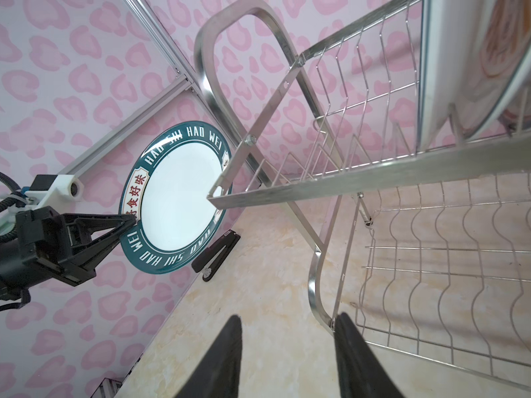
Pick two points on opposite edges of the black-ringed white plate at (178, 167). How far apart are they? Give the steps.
Physical size ≈ 19.9 cm
Edges: (165, 272), (181, 123)
Size in pixels = √((181 - 165)² + (272 - 123)²) = 150 px
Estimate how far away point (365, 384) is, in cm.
6.0
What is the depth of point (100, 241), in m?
0.29
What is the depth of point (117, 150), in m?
0.59
